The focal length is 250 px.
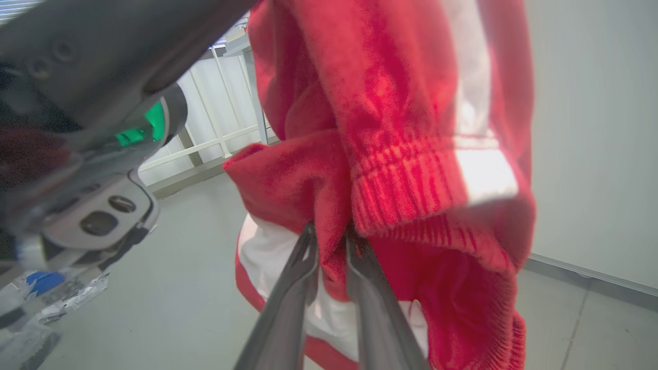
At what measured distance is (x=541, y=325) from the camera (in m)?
0.466

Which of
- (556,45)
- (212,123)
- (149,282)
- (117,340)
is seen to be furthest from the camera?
(212,123)

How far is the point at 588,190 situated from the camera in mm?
491

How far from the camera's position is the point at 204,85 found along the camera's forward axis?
4.077 feet

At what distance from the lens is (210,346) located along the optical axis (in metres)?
0.482

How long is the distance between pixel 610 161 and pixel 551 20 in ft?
0.919

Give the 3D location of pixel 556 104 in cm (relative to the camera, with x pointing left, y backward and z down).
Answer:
(-44.0, -47.1, -19.6)

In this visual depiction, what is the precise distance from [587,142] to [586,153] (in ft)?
0.070

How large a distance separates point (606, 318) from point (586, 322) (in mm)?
84

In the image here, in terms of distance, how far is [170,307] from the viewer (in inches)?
22.69

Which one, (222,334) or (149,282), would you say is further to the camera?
(149,282)

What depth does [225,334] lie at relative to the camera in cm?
49.7

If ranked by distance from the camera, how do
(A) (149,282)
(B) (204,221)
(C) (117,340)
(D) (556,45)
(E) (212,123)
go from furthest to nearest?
(E) (212,123) → (B) (204,221) → (A) (149,282) → (C) (117,340) → (D) (556,45)

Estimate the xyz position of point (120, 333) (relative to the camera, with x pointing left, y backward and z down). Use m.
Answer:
(0.453, -0.528, 0.276)

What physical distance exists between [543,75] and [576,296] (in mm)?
455

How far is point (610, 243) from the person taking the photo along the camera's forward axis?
1.638 feet

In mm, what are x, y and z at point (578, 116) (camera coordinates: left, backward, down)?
(-468, -454, -169)

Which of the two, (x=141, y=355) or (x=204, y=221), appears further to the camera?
(x=204, y=221)

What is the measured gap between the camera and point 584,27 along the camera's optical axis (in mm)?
395

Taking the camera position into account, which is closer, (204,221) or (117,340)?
(117,340)

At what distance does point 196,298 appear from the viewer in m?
0.588

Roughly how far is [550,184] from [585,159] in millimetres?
79

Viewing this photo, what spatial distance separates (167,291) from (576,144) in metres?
0.955
